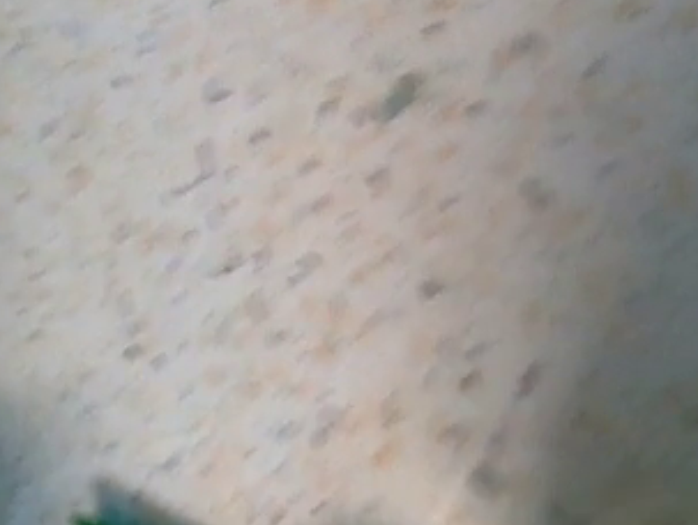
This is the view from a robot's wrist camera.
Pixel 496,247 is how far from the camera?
0.095 m
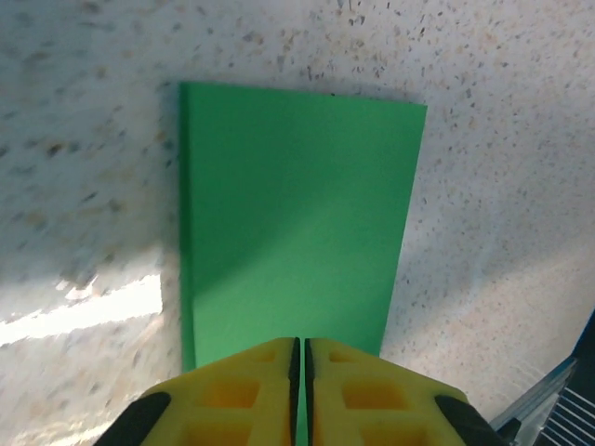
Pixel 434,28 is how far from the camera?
0.136 m
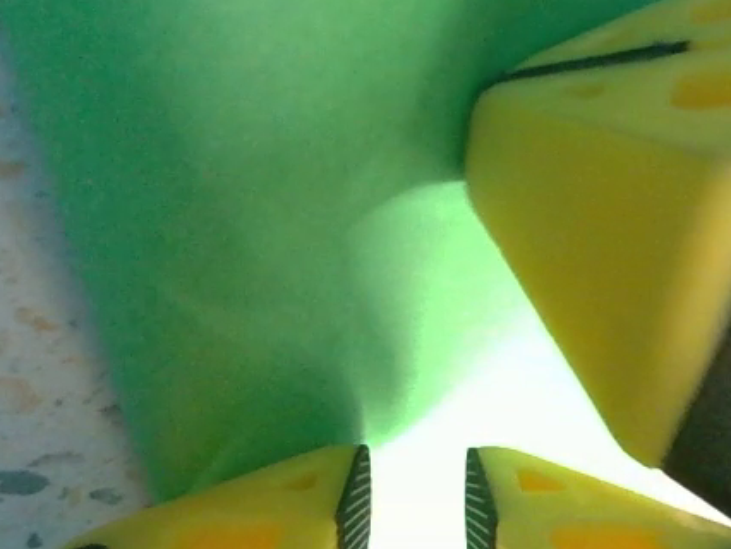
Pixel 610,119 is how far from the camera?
0.057 m
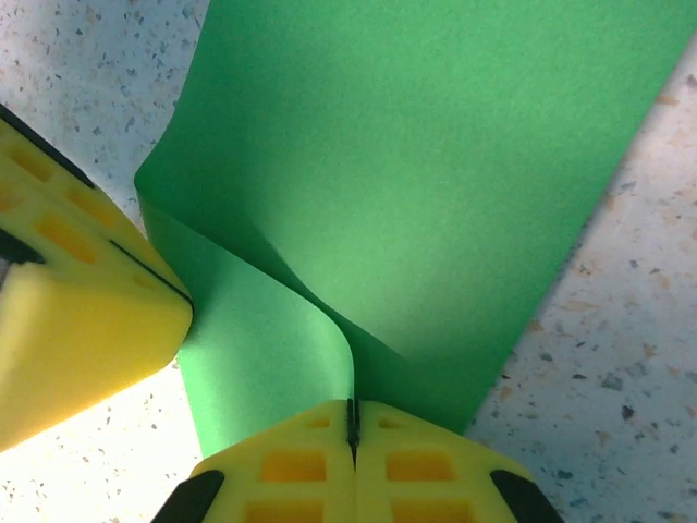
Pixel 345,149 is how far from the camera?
0.093 m
